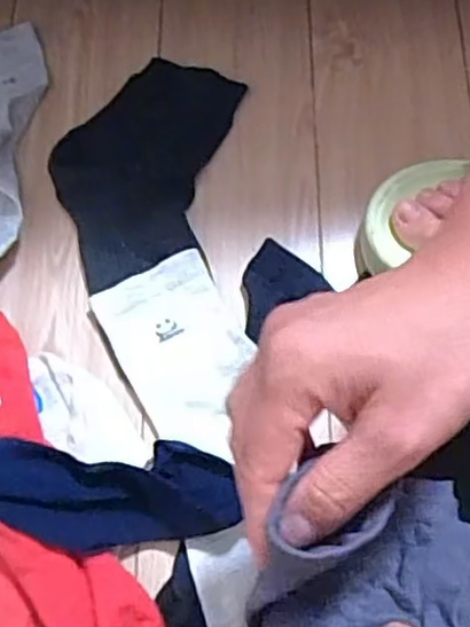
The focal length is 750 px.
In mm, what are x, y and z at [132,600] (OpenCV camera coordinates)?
(-59, 163, 432)

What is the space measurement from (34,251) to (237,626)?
28.4 centimetres

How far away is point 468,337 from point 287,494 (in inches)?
3.42

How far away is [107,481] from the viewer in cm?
44.1

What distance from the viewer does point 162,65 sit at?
0.581m

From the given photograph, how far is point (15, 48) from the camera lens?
0.595 meters

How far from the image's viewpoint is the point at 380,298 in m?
0.273

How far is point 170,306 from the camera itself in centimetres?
51.3

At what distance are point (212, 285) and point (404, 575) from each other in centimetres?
25.9

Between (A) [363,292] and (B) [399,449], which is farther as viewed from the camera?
(A) [363,292]

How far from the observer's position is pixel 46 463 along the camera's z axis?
432 mm

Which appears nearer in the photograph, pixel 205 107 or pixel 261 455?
pixel 261 455

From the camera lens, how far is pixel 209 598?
0.446 meters

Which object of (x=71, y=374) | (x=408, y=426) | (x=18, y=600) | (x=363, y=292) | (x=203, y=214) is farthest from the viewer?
(x=203, y=214)

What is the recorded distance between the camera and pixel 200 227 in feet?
1.800

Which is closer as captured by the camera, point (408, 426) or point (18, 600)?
point (408, 426)

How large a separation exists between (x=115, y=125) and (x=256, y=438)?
0.359 m

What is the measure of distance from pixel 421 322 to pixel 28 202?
1.212 feet

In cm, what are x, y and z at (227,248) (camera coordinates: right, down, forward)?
(-0.6, -4.8, 54.2)

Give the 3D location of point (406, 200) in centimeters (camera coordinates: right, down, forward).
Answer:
(11.8, -7.8, 51.2)

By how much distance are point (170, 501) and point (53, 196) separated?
0.241 metres

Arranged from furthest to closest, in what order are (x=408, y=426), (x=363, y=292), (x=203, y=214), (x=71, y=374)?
(x=203, y=214), (x=71, y=374), (x=363, y=292), (x=408, y=426)

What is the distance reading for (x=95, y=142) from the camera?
55.8 centimetres
